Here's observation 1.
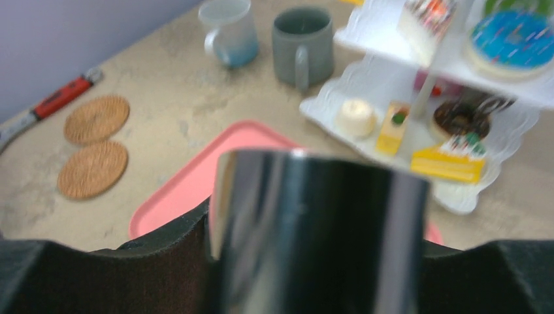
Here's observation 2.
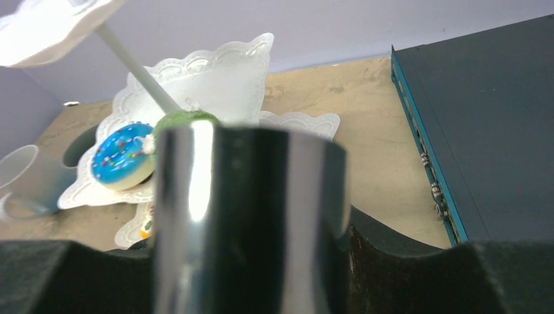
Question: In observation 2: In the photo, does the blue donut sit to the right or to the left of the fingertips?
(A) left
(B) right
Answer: (A) left

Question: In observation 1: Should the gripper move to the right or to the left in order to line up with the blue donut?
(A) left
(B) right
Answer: (B) right

